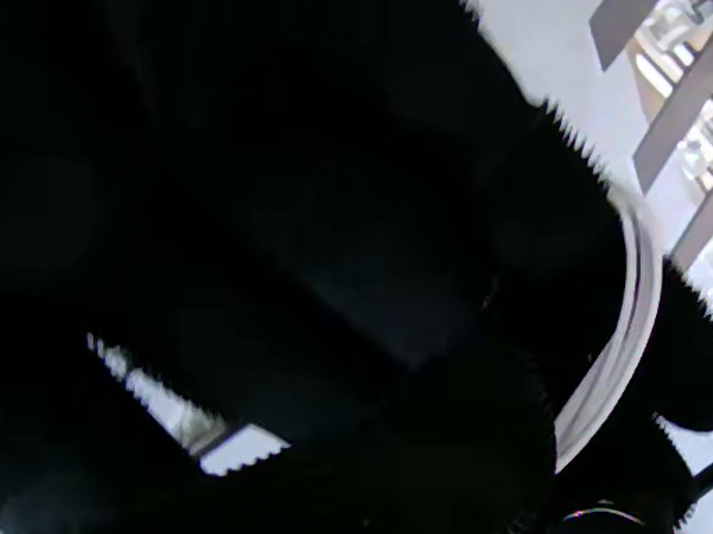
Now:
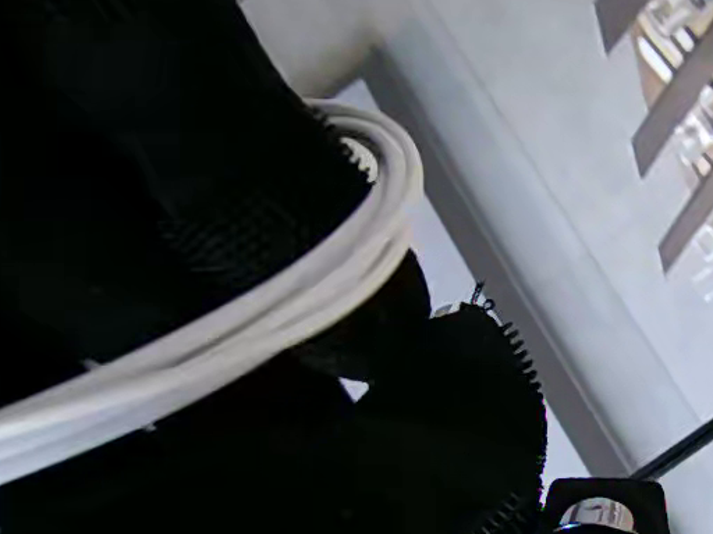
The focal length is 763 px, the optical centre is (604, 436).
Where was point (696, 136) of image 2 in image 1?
[700, 151]
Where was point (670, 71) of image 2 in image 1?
[670, 86]
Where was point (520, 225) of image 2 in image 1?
hidden
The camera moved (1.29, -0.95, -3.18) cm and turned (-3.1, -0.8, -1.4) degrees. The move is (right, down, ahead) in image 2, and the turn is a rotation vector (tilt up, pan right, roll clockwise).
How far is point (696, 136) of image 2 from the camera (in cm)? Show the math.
In image 1: (700, 151)
Lens distortion: small
Without the rotation = (700, 151) rotated by (3.1, 0.8, 1.4) degrees = (721, 105)
Shift in y = 105 − 136 = -31 px
Pixels from centre = 105 − 436 = -331 px
Depth = (focal length × move down − pixels from centre × move ahead) / shift = (763 × (-0.95) − (-331) × (-3.18)) / (-31) = (-724.85 − 1052.58) / (-31) = -1777.43 / (-31) = 57.3 cm
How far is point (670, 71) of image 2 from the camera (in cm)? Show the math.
In image 1: (670, 86)
Lens distortion: small
Without the rotation = (670, 86) rotated by (3.1, 0.8, 1.4) degrees = (692, 36)
Shift in y = 36 − 71 = -35 px
Pixels from centre = 36 − 436 = -400 px
Depth = (focal length × move down − pixels from centre × move ahead) / shift = (763 × (-0.95) − (-400) × (-3.18)) / (-35) = (-724.85 − 1272) / (-35) = -1996.85 / (-35) = 57.1 cm
